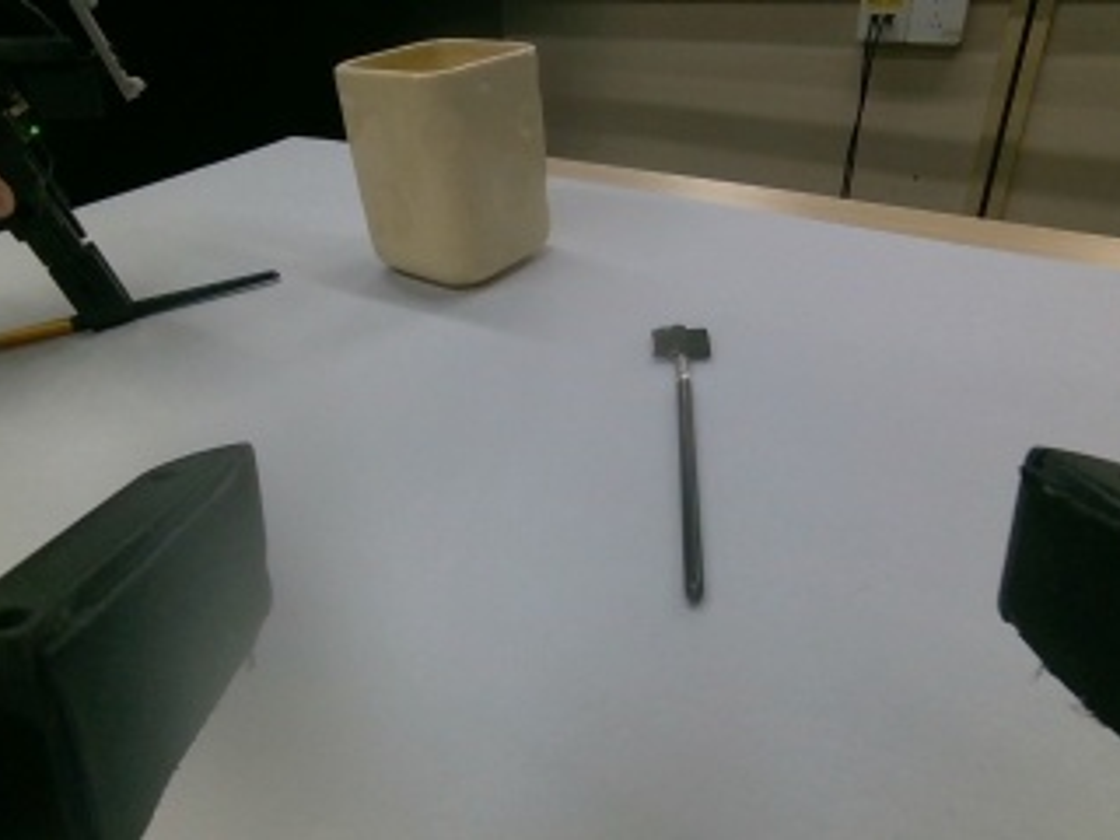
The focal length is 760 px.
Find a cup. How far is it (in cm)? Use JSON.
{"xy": [442, 103], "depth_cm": 34.7}
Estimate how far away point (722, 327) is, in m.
0.353
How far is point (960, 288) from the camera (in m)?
0.367
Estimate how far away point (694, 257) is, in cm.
42.2
